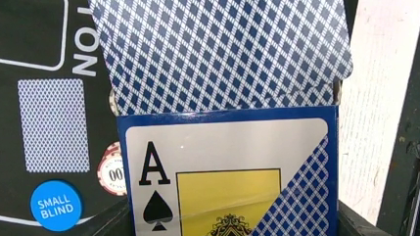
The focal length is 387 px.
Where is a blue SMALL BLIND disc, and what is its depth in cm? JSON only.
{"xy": [56, 206], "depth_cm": 37.2}
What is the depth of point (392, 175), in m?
0.36
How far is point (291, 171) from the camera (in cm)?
11.4
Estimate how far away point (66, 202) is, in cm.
37.1
